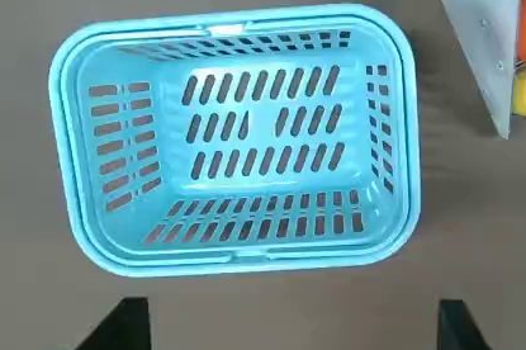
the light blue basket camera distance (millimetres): 615
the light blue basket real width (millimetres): 320
